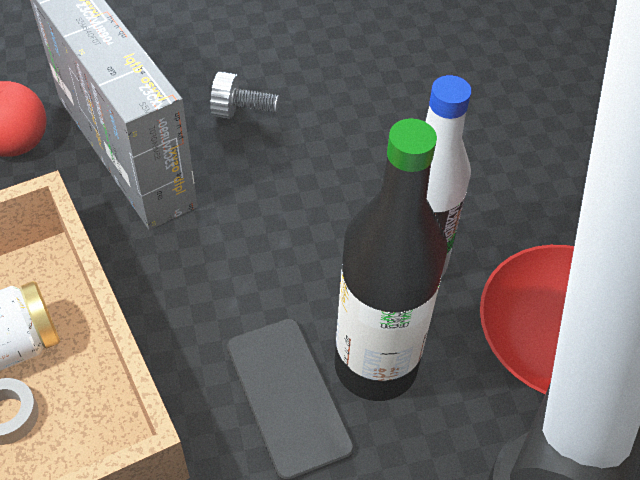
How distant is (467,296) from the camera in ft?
2.772

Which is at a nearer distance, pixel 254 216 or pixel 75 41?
pixel 75 41

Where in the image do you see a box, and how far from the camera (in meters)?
[120, 105], 0.767 meters

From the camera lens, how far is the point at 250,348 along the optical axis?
0.797m

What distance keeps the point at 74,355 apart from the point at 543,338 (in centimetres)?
42.6

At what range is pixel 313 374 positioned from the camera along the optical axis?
0.783 meters

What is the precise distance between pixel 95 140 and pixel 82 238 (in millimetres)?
165

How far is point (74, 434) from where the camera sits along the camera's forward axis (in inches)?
29.55

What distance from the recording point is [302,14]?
1077 millimetres

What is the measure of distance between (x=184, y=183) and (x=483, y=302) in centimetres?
30.6

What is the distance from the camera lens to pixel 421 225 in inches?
23.93

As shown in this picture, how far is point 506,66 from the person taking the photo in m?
1.032

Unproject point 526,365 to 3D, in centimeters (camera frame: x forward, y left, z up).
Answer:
(79.5, -18.5, -11.3)

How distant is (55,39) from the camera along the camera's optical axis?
0.852 meters

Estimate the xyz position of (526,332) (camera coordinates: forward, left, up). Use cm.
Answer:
(81.9, -19.1, -8.5)

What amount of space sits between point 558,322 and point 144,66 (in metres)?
0.446

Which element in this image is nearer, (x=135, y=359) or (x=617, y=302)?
(x=617, y=302)

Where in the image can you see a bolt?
[235,97]

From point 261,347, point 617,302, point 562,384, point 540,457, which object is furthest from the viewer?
point 261,347
